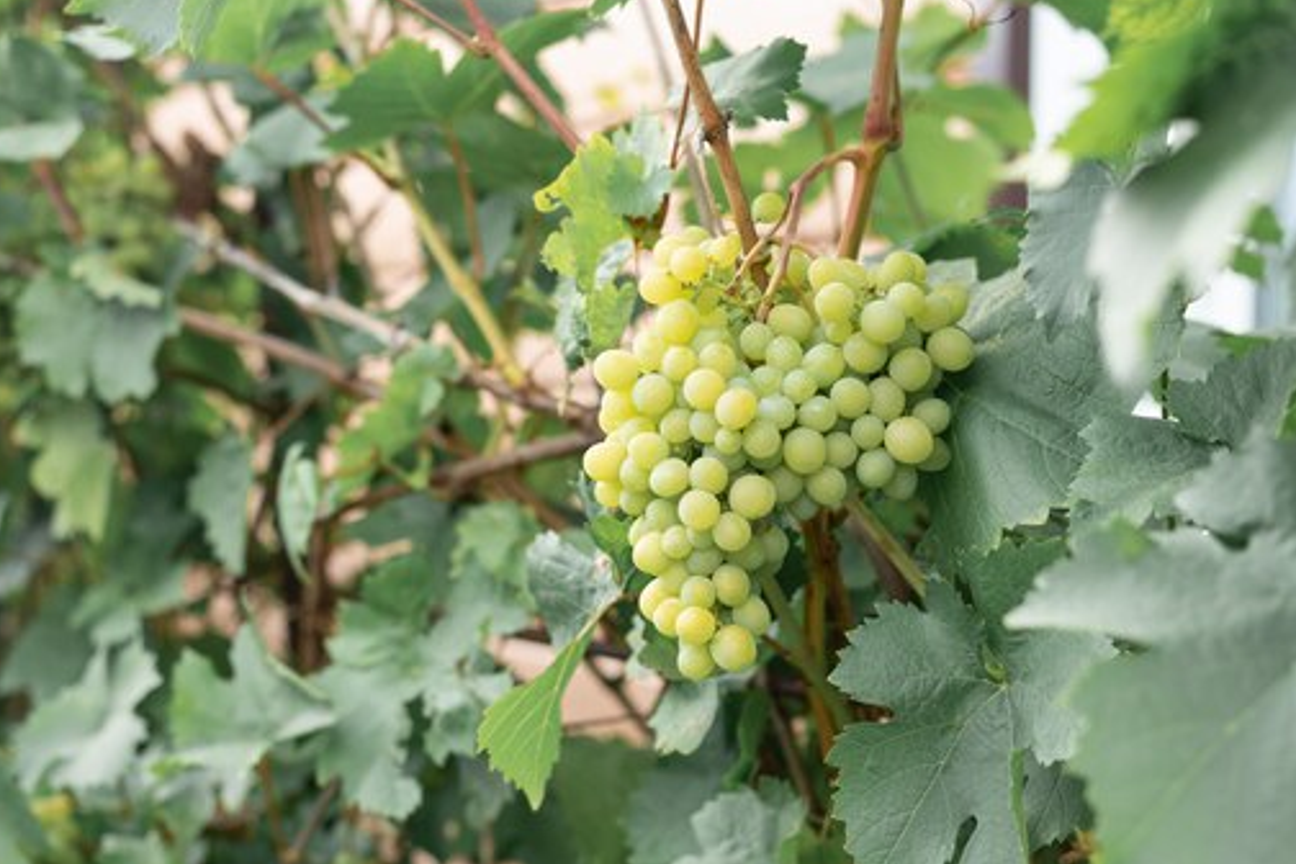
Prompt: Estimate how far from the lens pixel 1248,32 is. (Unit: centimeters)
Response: 62.2 cm

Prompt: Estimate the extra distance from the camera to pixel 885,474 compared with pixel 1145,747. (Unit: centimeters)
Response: 15.9 cm

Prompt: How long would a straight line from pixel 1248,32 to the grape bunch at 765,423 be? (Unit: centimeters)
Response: 23.3 cm

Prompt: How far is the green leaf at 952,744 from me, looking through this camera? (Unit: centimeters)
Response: 82.4 cm

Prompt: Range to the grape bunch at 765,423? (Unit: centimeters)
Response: 79.5 cm

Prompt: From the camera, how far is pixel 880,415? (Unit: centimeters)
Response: 81.1 cm

